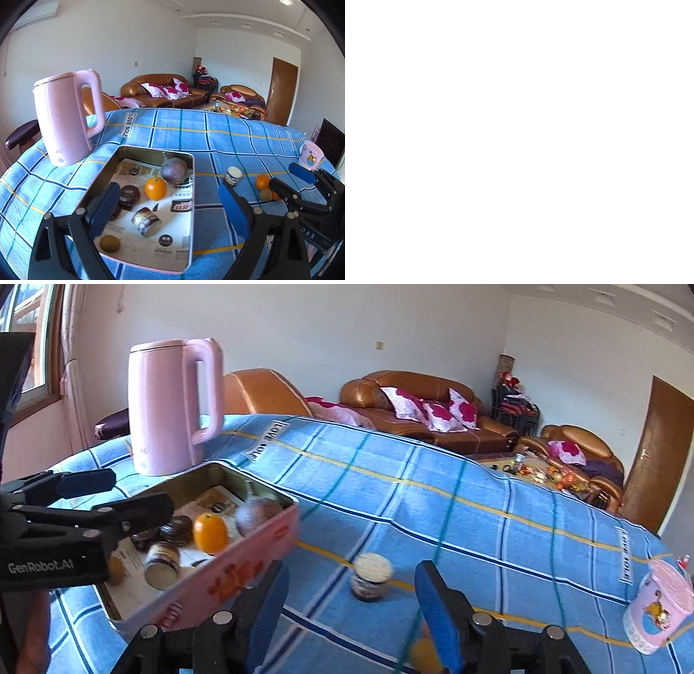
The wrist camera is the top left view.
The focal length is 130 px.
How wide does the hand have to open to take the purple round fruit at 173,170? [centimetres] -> approximately 4.7 cm
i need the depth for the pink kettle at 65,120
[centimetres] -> approximately 22.2 cm
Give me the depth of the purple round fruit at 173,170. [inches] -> approximately 8.4 in
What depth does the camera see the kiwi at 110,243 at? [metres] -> approximately 0.119 m
